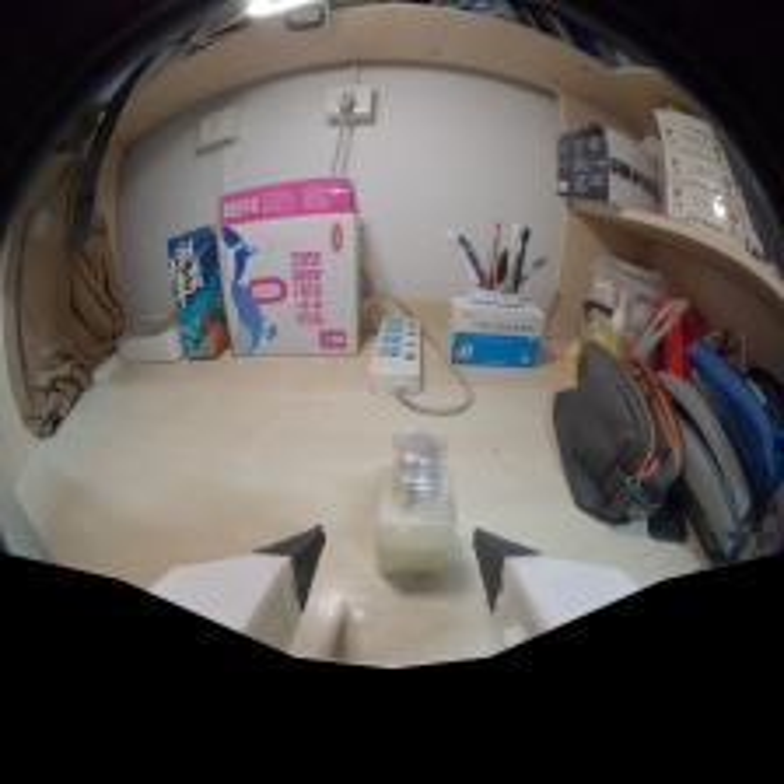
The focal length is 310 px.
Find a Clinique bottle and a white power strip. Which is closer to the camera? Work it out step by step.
Clinique bottle: at (418, 512), depth ≈ 16.5 cm
White power strip: at (397, 351), depth ≈ 43.0 cm
Comparison: 16.5 < 43.0
Answer: Clinique bottle
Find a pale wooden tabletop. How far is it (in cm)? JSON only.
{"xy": [211, 463], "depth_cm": 27.8}
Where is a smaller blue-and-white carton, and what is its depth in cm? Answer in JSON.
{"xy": [495, 334], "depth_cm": 44.1}
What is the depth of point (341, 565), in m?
0.202
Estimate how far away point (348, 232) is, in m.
0.380
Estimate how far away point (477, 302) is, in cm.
43.6
